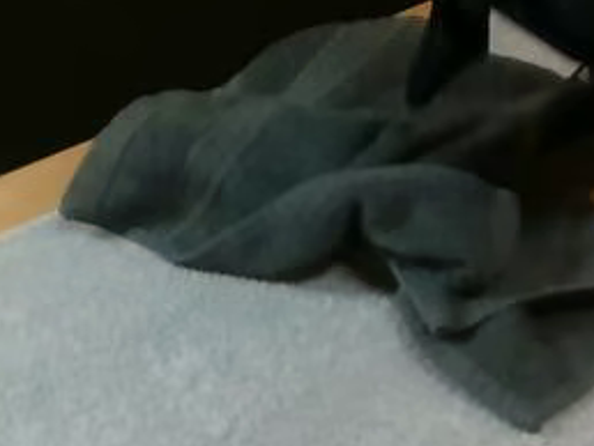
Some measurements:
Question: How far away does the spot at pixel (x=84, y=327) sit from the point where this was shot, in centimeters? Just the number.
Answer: 59.3

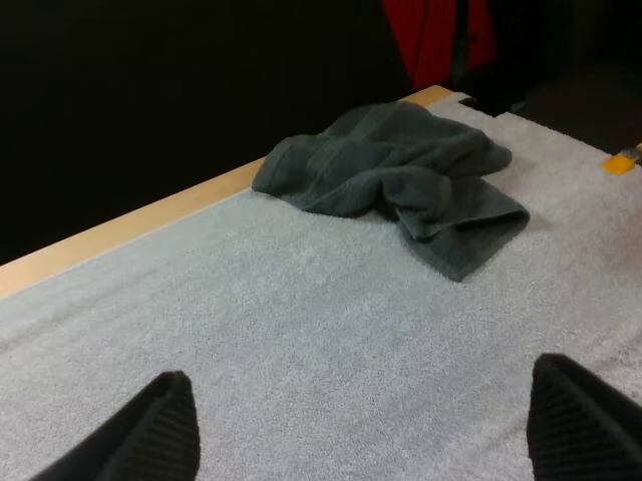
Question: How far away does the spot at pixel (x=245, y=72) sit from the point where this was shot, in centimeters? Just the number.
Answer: 82.7

